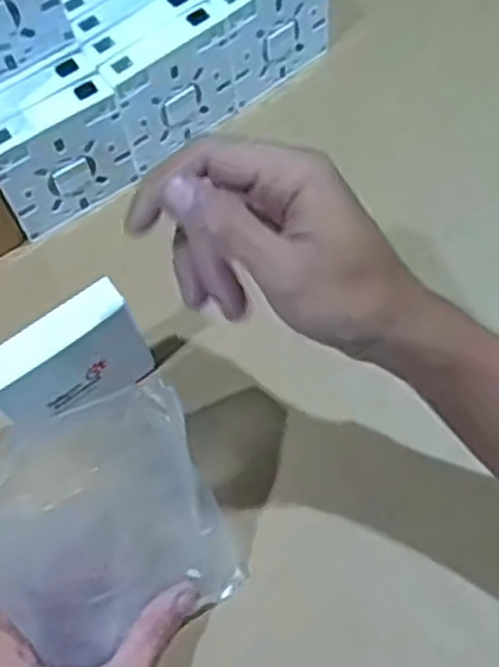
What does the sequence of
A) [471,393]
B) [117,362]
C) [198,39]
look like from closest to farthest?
1. [471,393]
2. [117,362]
3. [198,39]

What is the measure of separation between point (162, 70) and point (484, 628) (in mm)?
372

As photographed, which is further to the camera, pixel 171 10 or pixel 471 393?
pixel 171 10

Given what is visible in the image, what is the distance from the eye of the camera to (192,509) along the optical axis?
0.38 meters

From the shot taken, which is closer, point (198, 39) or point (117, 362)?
point (117, 362)

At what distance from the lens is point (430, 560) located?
42.2cm

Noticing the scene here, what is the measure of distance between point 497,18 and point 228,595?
17.60 inches

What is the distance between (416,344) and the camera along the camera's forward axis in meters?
0.34

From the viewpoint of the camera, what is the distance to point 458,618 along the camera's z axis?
41.2 cm

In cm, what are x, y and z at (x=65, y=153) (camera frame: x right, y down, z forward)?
(-11.2, -11.0, 48.6)

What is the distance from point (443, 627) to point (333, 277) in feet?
0.70

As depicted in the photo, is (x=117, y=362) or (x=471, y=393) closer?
(x=471, y=393)

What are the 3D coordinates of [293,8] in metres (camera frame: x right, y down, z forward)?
(0.030, -0.219, 0.532)

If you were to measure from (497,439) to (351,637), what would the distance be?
139 mm

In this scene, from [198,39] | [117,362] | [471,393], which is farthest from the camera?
[198,39]

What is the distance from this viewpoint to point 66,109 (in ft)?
1.53

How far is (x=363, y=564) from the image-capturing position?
0.43 m

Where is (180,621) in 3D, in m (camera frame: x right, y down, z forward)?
(-0.033, 0.139, 0.383)

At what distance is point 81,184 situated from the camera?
517 mm

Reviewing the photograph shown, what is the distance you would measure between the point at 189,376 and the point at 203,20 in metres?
0.22

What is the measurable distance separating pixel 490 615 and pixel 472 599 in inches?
0.45

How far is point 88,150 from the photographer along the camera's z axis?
1.630ft

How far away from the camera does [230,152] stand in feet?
1.05
